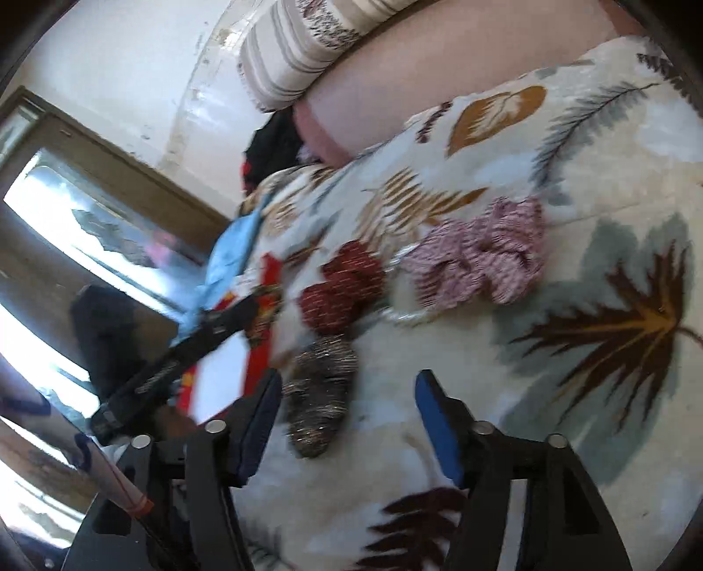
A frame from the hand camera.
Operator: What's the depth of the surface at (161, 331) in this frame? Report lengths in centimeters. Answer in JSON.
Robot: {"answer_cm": 100.4}
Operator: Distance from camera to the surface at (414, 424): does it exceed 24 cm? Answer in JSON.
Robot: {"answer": false}
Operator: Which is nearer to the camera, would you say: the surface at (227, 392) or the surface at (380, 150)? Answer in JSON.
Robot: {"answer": "surface at (227, 392)"}
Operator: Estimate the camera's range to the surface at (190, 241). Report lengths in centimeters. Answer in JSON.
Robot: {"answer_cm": 114.1}
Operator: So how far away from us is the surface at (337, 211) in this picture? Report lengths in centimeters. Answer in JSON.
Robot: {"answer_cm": 37.7}
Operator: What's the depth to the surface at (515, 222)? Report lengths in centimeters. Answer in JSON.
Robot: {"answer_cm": 12.1}
